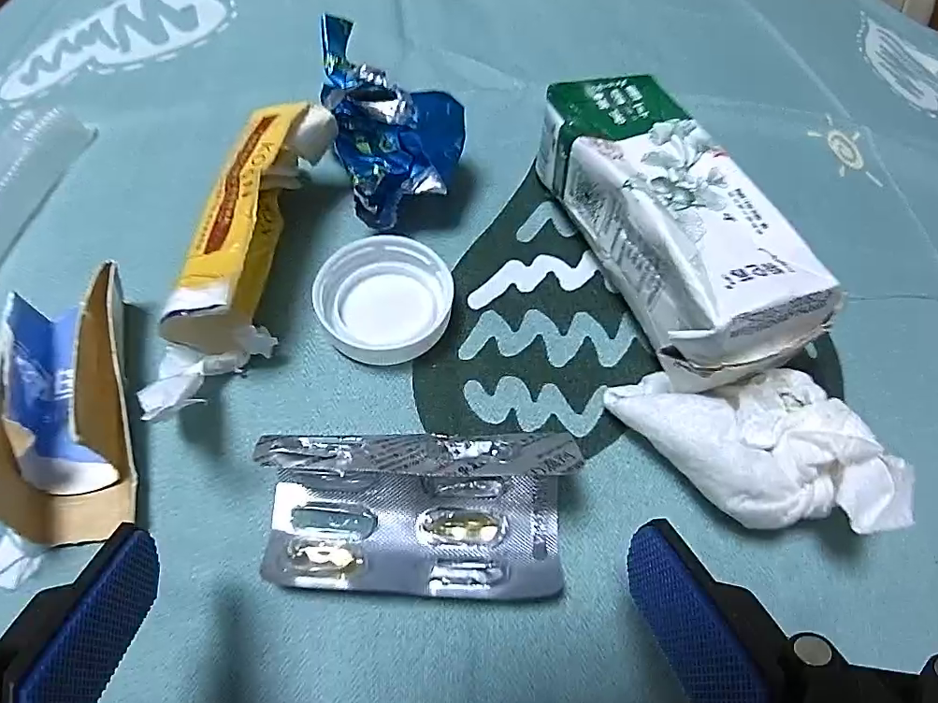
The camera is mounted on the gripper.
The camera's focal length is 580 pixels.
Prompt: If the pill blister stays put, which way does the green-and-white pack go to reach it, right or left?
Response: Left

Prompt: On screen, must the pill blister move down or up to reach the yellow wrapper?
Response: Up

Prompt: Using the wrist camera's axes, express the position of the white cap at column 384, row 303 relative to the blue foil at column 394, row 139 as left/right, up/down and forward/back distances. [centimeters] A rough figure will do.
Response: Left: 0 cm / down: 6 cm / back: 1 cm

